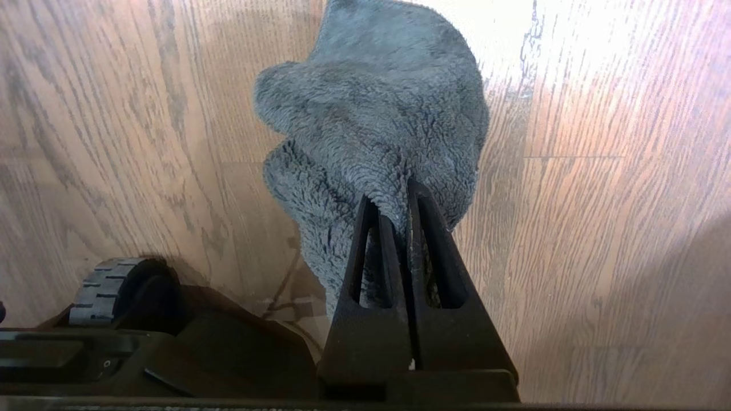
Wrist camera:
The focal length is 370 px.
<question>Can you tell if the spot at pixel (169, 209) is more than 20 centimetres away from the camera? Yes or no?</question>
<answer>yes</answer>
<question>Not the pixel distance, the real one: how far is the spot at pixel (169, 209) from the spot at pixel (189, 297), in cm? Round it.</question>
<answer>15 centimetres</answer>
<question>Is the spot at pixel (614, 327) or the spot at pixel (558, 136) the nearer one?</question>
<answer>the spot at pixel (558, 136)</answer>
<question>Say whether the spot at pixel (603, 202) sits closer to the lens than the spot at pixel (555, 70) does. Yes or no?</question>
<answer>no</answer>
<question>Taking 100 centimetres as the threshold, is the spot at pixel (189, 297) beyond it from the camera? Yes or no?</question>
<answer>no</answer>
